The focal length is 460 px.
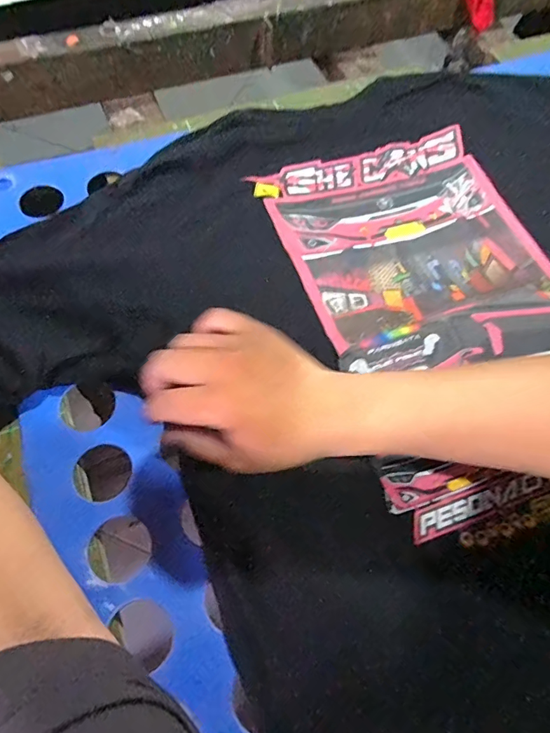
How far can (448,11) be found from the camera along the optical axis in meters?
0.620

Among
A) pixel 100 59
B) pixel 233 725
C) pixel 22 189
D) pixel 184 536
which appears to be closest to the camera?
pixel 233 725

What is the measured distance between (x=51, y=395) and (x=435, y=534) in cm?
28.4

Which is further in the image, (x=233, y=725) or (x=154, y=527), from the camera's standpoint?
(x=154, y=527)

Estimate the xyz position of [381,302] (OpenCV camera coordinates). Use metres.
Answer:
(0.087, -0.052, 0.387)

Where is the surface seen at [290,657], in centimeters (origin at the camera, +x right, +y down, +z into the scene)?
(0.9, 17.4, 26.5)

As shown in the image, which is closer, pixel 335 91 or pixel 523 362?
pixel 523 362

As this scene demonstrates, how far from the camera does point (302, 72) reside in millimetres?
610

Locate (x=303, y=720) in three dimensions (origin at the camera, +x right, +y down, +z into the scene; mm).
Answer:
(16, 196, 245)

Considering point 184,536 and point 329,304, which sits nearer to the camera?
point 184,536

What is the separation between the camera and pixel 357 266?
1.320 ft

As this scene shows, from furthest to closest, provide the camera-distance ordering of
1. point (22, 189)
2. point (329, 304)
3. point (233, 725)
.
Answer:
1. point (22, 189)
2. point (329, 304)
3. point (233, 725)

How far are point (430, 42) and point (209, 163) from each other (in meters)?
0.415

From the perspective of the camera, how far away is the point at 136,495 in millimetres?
307

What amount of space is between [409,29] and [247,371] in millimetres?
621

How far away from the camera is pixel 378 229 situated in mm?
430

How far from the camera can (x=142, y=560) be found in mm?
288

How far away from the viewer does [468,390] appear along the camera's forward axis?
9.82 inches

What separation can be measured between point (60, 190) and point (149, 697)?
42.1 cm

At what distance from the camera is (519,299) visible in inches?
15.54

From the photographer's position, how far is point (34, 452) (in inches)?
12.42

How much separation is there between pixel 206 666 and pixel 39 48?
57.5 centimetres

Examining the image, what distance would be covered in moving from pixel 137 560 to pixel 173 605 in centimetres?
3.7
